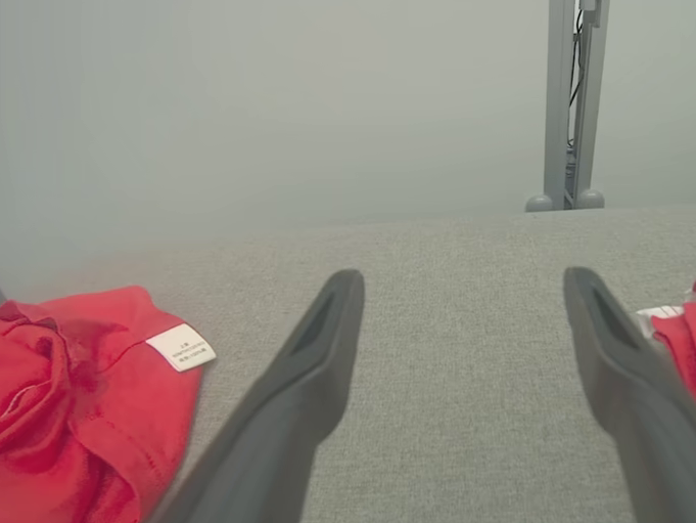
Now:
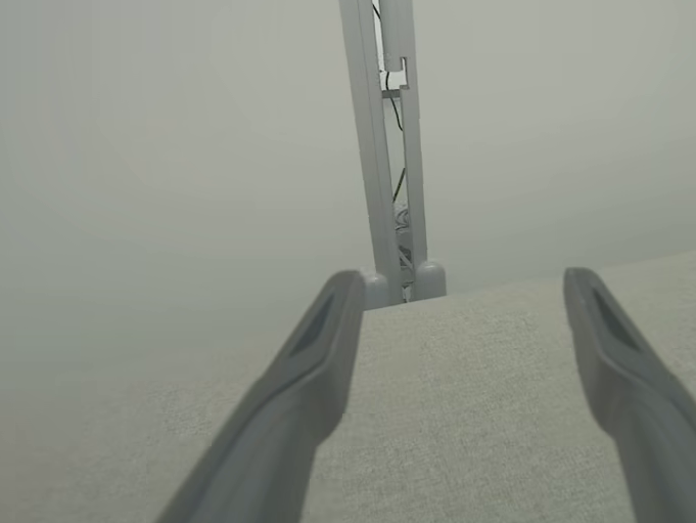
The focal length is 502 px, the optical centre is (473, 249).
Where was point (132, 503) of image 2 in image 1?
[416, 292]
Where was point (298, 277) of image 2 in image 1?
[479, 190]
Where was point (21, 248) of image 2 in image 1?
[280, 142]
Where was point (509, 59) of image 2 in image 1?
[695, 5]
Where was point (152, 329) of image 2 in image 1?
[362, 218]
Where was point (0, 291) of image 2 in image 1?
[260, 174]
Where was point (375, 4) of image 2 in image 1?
out of view
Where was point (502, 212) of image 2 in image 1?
[665, 150]
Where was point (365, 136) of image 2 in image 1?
[553, 70]
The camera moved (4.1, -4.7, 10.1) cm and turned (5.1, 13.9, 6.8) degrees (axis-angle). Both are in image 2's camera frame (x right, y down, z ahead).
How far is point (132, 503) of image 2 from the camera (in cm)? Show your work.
Match in image 1: (416, 292)
Lens distortion: too large to triangulate
Depth by eye ~ 22.3 cm
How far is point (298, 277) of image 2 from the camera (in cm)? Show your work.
Match in image 1: (479, 190)
Lens distortion: small
Without the rotation = (479, 190) rotated by (-5.1, -13.9, -6.8) degrees = (351, 241)
Parallax in x = 351 - 298 = 53 px
Pixels from centre = 351 - 473 = -122 px
Depth = (focal length * move right - pixels from centre * move ahead) / parallax = (502 * 4.1 - (-122) * 10.1) / 53 = (2058.2 - (-1232.2)) / 53 = 3290.4 / 53 = 62.1 cm
